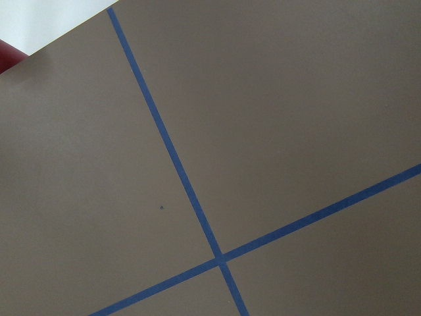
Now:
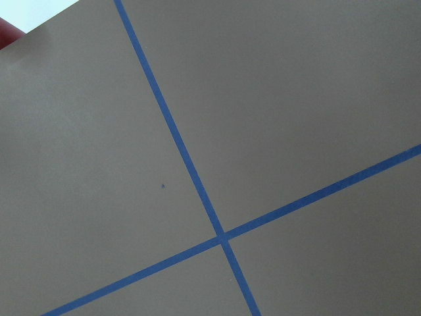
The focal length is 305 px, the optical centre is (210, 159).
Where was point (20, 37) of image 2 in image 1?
[22, 59]
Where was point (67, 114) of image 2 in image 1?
[67, 136]
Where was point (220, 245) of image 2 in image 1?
[218, 267]
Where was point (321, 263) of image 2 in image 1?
[318, 284]
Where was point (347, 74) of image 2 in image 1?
[342, 98]
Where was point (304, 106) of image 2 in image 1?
[300, 129]
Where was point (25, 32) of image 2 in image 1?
[28, 54]
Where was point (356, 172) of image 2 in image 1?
[351, 194]
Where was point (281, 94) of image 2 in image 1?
[277, 117]
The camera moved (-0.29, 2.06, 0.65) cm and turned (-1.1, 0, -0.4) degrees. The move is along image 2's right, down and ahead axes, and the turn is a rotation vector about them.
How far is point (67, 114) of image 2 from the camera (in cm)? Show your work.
Match in image 1: (67, 136)
Lens distortion: small
Corrected for the turn = (67, 136) rotated by (1.1, 0, 0.4) degrees = (67, 129)
Disparity in y = 129 - 114 = 15 px
Pixels from centre = 129 - 159 = -30 px
Depth = (focal length · move down - pixels from centre · move ahead) / disparity = (305 · 2.06 - (-30) · 0.65) / 15 = (628.3 - (-19.5)) / 15 = 647.8 / 15 = 43.2 cm
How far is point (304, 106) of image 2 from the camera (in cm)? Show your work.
Match in image 1: (300, 129)
Lens distortion: small
Corrected for the turn = (300, 129) rotated by (1.1, 0, 0.4) degrees = (300, 124)
Disparity in y = 124 - 106 = 18 px
Pixels from centre = 124 - 159 = -35 px
Depth = (focal length · move down - pixels from centre · move ahead) / disparity = (305 · 2.06 - (-35) · 0.65) / 18 = (628.3 - (-22.75)) / 18 = 651.05 / 18 = 36.2 cm
